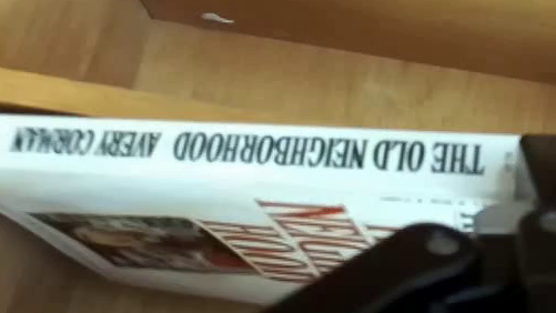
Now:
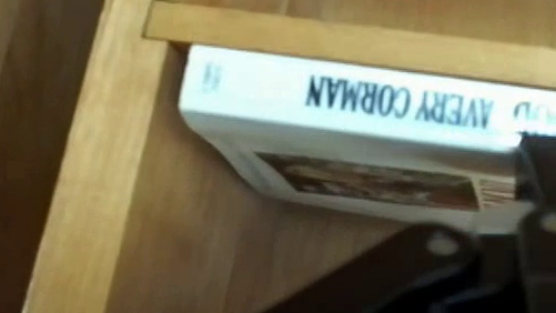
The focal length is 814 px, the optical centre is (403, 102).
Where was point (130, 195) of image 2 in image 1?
out of view
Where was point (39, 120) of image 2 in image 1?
out of view
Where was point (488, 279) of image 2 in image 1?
on the gripper
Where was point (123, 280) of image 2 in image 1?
out of view
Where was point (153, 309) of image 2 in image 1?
out of view
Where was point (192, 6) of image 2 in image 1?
out of view
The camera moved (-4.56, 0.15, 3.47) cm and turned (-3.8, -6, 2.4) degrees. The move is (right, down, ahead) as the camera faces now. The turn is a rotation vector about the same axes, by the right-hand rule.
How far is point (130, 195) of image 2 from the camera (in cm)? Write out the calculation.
Match in image 1: out of view, so can't triangulate
Estimated depth ≈ 17.8 cm
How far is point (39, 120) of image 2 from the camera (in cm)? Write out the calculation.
Match in image 1: out of view, so can't triangulate
Estimated depth ≈ 28.1 cm
